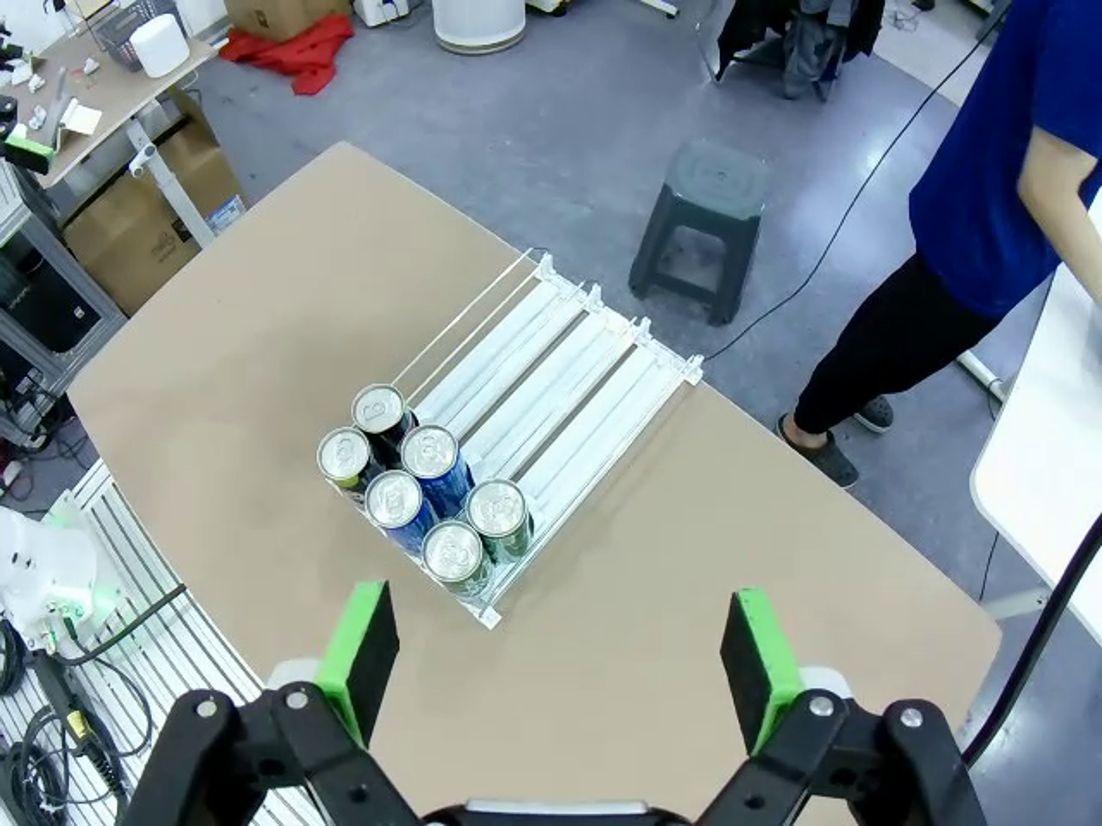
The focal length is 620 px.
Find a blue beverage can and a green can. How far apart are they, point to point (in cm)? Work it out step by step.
Blue beverage can: at (396, 506), depth ≈ 52.2 cm
Green can: at (500, 515), depth ≈ 52.0 cm
Offset in the image plane ≈ 9.0 cm
Depth offset = 52.2 − 52.0 = 0.2 cm
Straight-line distance = √(offset in the image plane² + depth offset²) = √(9.0² + 0.2²) = 9.0 cm
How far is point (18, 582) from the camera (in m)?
0.610
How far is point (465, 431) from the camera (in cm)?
69.5
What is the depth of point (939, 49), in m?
2.463
